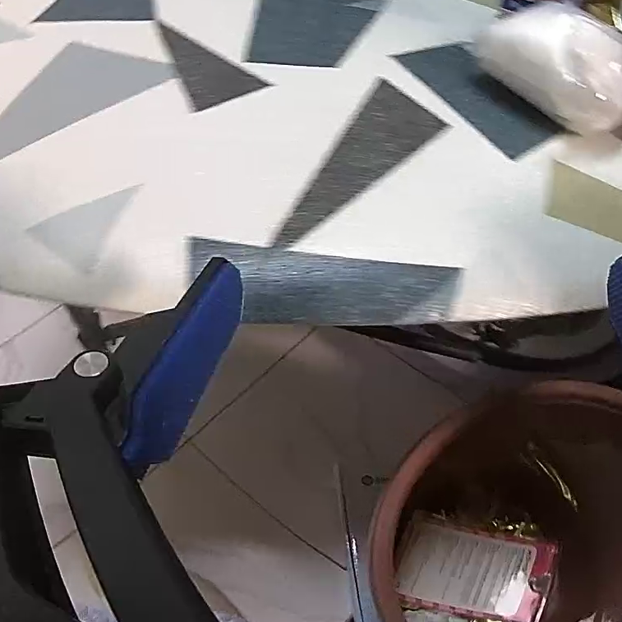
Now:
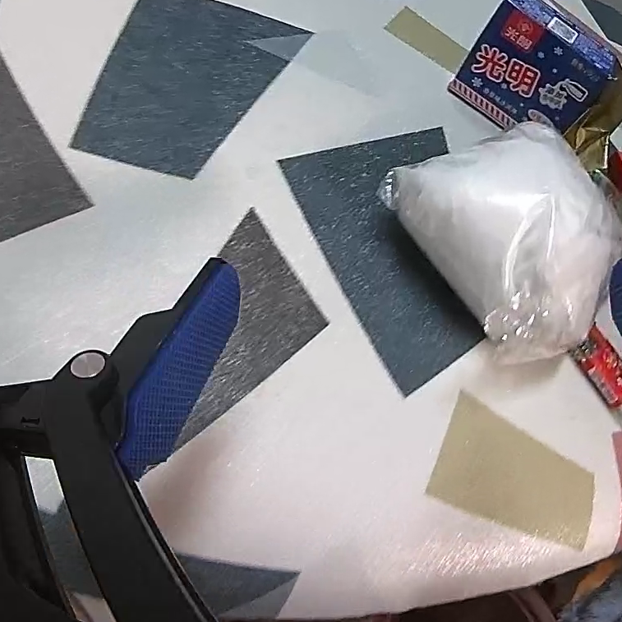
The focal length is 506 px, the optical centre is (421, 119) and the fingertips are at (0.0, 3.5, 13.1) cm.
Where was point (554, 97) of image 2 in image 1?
out of view
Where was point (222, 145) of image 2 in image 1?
[348, 51]
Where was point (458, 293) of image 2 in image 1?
[534, 104]
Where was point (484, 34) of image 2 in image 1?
out of view
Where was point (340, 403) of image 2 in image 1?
[467, 167]
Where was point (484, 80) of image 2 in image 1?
[521, 2]
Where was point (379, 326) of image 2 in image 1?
[484, 126]
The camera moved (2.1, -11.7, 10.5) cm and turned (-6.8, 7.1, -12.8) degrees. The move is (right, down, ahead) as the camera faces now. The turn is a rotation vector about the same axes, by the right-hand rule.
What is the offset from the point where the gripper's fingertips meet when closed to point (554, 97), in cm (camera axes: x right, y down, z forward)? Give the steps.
Match in image 1: out of view, so can't triangulate
Estimated depth ≈ 31.6 cm
Right of the camera ≈ 8.5 cm
Down from the camera ≈ -1.4 cm
From the fingertips = (right, down, depth) - fingertips = (8.5, -1.4, 31.6) - (0.0, 3.5, 13.1) = (8.5, -4.9, 18.5) cm
Between the fingers? no
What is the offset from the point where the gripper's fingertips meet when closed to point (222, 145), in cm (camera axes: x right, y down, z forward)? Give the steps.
Match in image 1: (348, 51)
Lens distortion: small
With the camera's turn undone = (348, 51) rotated by (6.8, -7.1, 12.8) degrees = (305, -36)
Shift in y = -36 - 145 = -181 px
Pixels from centre = -36 - 119 = -155 px
Depth = (focal length · move down - pixels from centre · move ahead) / shift = (506 · (-11.7) - (-155) · 10.5) / (-181) = (-5920.2 - (-1627.5)) / (-181) = -4292.7 / (-181) = 23.7 cm
Right of the camera ≈ -9.9 cm
Down from the camera ≈ 1.3 cm
From the fingertips = (right, down, depth) - fingertips = (-9.9, 1.3, 23.7) - (0.0, 3.5, 13.1) = (-9.9, -2.2, 10.6) cm
Between the fingers? no
